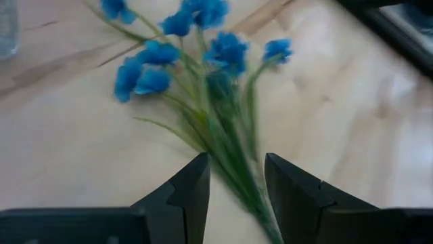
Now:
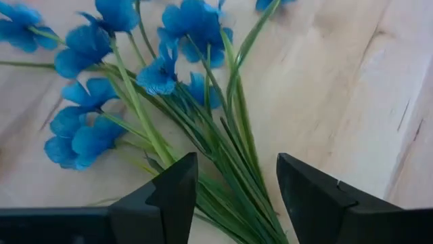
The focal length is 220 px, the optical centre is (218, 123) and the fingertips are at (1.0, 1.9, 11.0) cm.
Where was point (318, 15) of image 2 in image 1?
[295, 76]
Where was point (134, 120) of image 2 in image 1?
[183, 80]
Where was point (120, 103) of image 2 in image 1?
[179, 66]
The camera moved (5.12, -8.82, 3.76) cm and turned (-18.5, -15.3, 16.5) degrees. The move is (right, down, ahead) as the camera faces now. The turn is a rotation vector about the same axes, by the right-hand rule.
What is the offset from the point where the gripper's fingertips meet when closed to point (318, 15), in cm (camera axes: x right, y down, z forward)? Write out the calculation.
In image 1: (295, 76)
Lens distortion: small
With the camera's turn undone = (295, 76) rotated by (18.5, 15.3, -16.5) degrees = (355, -59)
Disparity in y = -59 - 15 = -74 px
Pixels from centre = -59 - 123 = -182 px
Depth = (focal length * move down - pixels from centre * move ahead) / disparity = (220 * (-8.82) - (-182) * 3.76) / (-74) = (-1940.4 - (-684.32)) / (-74) = -1256.08 / (-74) = 17.0 cm
Right of the camera = (x - centre x) * depth / focal length = (318 - 218) * 17.0 / 220 = 7.7 cm
Down from the camera = (y - centre y) * depth / focal length = (15 - 123) * 17.0 / 220 = -8.3 cm
Offset = (right, down, depth) - fingertips = (7.7, -8.3, 17.0) - (1.0, 1.9, 11.0) = (6.7, -10.2, 6.0) cm
Between the fingers? no
